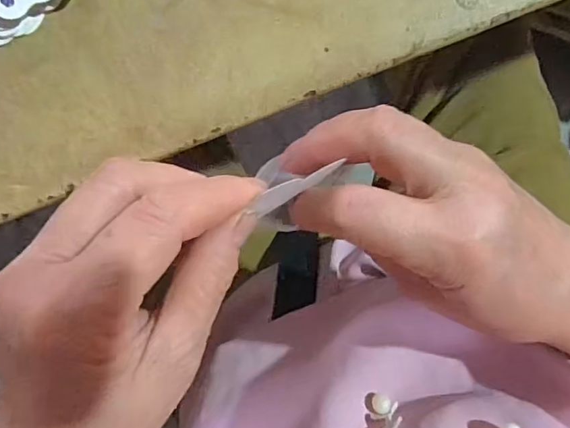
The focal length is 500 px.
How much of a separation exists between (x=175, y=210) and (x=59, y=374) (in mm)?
58

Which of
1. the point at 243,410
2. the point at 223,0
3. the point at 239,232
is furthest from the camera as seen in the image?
the point at 243,410

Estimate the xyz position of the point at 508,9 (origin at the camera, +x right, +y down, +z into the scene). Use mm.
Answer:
(116, -106, 248)

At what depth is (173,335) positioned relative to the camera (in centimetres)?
18.0

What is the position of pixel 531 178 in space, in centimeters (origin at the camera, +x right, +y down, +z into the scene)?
(23.7, -3.5, 47.6)

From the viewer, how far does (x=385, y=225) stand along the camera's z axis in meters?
0.184

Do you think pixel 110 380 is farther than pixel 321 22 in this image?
No

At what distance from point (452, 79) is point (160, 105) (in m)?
0.355

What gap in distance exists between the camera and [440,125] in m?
0.498

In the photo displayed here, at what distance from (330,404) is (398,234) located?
0.121 m

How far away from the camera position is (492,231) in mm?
183

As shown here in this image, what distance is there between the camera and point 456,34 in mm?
250

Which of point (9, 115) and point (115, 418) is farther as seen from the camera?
point (9, 115)

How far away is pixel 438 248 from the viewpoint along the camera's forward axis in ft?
0.602

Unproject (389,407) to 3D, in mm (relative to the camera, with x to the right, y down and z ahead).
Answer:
(53, 96, 264)

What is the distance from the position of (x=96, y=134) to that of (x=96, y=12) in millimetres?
61

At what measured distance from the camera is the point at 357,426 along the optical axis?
0.262 m

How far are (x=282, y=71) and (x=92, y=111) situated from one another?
0.097 m

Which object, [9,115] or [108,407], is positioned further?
[9,115]

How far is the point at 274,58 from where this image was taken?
0.810ft

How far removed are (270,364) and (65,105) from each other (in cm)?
20.4

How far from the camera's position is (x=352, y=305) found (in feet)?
1.108

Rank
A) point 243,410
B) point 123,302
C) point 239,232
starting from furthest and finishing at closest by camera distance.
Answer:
point 243,410 → point 239,232 → point 123,302
